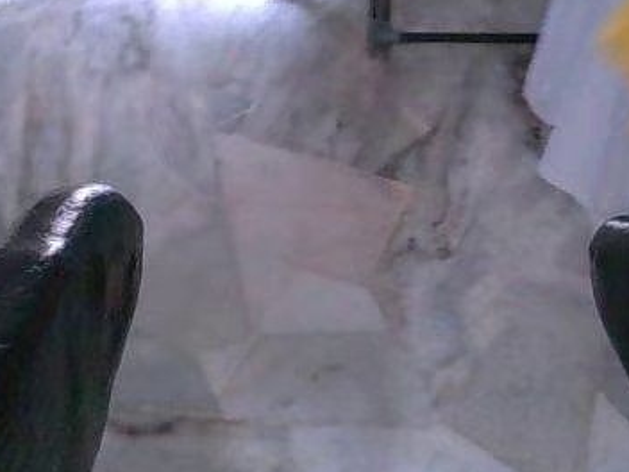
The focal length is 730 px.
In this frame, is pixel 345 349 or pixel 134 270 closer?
pixel 134 270

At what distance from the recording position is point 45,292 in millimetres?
72

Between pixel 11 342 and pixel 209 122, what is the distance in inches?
45.28

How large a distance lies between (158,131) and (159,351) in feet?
1.364

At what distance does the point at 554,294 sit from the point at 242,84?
0.635 m

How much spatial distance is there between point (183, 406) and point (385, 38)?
0.724m

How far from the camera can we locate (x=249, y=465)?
820mm

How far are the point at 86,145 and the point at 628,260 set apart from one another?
1.146 m

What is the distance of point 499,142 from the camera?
1143 mm

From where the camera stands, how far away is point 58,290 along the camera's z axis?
0.241 ft

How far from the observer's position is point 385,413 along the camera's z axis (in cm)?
85.2

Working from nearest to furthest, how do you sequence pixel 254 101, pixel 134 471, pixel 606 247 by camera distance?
pixel 606 247
pixel 134 471
pixel 254 101

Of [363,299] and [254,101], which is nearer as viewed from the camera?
[363,299]

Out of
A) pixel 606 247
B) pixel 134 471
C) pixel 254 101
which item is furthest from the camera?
pixel 254 101

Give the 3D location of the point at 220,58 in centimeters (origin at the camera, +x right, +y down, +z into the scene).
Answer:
(-17.1, -32.5, 130.6)

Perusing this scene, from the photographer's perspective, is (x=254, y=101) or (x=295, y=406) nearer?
(x=295, y=406)

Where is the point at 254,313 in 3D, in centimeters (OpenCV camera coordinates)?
(-7.7, 9.9, 94.0)

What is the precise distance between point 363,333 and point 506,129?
457 mm

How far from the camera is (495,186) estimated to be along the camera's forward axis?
1.079 meters

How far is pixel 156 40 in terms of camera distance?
134.8cm

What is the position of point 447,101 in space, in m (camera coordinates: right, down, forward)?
(0.226, -0.230, 1.214)

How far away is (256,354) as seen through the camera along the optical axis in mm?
903

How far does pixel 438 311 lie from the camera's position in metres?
0.936
